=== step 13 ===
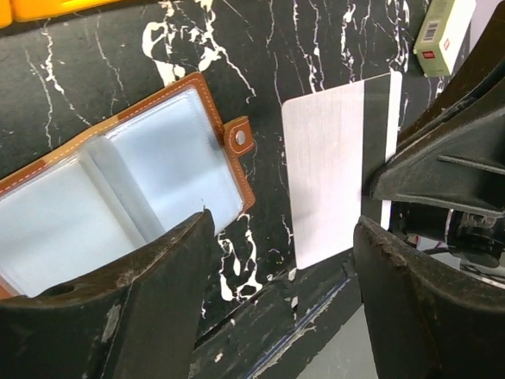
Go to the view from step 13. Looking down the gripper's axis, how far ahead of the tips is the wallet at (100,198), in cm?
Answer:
Approx. 3.3 cm.
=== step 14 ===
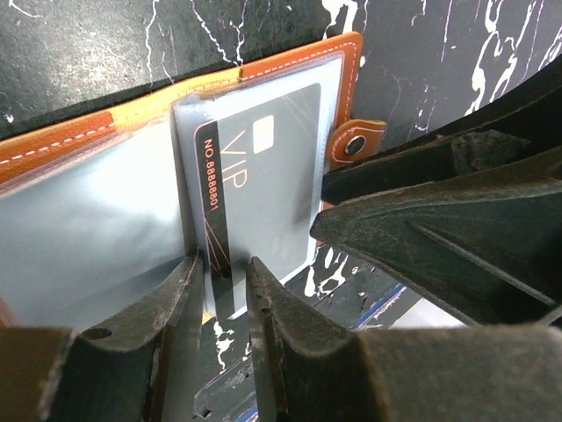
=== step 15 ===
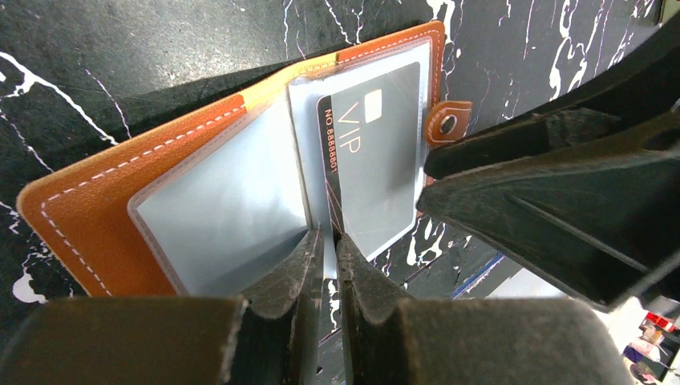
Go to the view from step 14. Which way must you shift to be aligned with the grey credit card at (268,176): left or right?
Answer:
Right.
